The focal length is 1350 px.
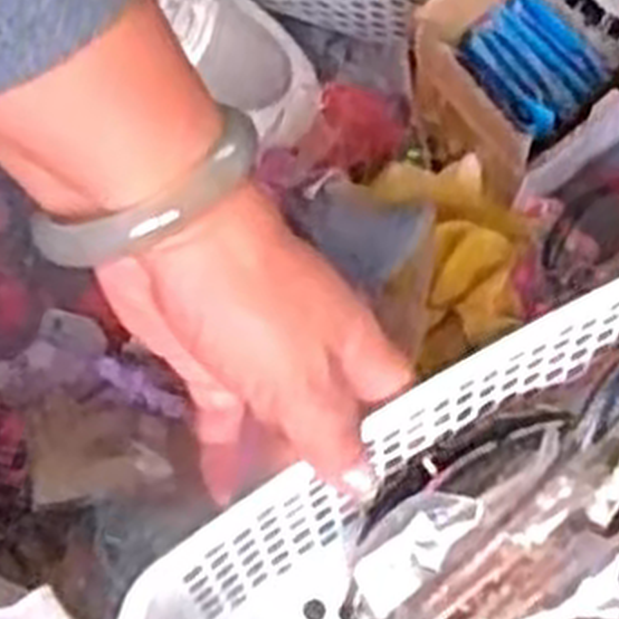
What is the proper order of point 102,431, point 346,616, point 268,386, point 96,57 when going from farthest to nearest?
1. point 102,431
2. point 346,616
3. point 268,386
4. point 96,57

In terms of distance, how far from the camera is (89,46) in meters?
0.367

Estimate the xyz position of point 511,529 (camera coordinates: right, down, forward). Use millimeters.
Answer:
(73, 79, 499)

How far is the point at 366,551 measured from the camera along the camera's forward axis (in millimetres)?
475

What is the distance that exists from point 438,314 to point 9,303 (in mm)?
237

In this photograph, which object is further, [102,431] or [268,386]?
[102,431]

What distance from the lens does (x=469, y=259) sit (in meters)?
0.612

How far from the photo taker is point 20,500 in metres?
0.644

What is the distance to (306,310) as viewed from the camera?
41.1 cm

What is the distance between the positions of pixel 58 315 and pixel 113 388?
0.057 m

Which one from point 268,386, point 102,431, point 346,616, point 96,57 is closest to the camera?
point 96,57

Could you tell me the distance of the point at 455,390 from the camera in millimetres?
469

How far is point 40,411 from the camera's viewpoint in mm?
663

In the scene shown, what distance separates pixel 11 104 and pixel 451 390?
184 mm

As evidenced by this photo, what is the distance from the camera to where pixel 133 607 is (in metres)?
0.448

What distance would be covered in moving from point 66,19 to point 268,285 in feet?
0.324

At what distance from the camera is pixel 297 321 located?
1.339 feet

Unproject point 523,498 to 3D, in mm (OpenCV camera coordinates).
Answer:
(77, 68, 496)

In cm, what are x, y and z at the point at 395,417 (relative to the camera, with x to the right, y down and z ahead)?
(2.9, 3.6, 46.2)

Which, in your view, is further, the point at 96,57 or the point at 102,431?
the point at 102,431

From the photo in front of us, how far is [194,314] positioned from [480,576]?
161 millimetres

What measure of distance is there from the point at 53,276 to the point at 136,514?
5.95 inches
